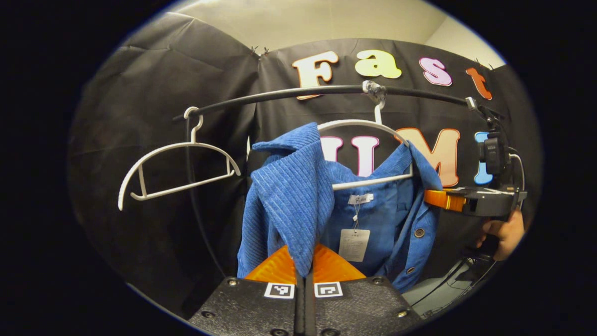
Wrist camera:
Looking through the camera, the spot at (251, 94) is about 31 in away.
From the viewpoint of this photo, the black rail near (283, 93) is 10 in away.
Measured from the camera, the spot at (244, 147) is 31 in away.
Measured point to point, the black rail near (283, 93) and the spot at (251, 94) are 27 in apart.
Measured in 3D, the distance from the spot at (257, 128) to the spot at (186, 218) is 24 in.
